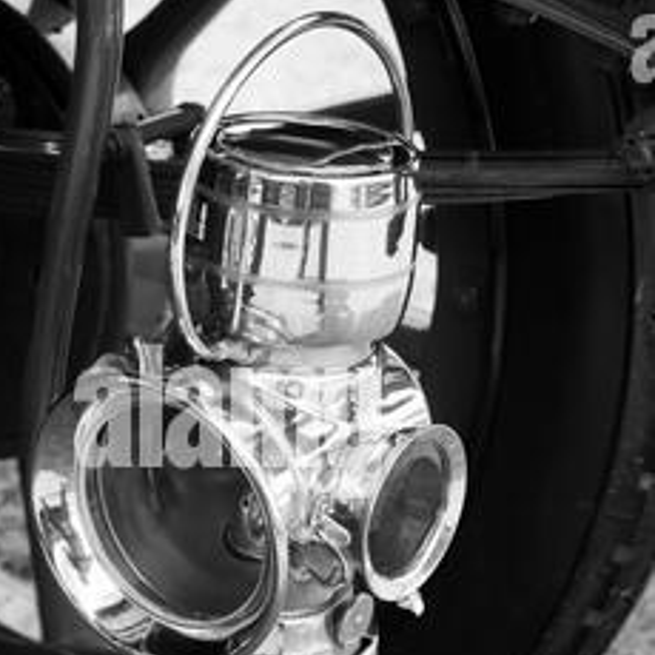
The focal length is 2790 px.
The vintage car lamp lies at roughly 1.009 m from the camera.
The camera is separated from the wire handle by 1.003 m.
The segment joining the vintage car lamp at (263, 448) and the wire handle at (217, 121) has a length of 0.119 m.
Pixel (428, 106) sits 1.201 m from the camera.
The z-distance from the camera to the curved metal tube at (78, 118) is 1.027 m.
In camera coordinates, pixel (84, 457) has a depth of 1.033 m.
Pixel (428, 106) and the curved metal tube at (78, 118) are 0.226 m apart.
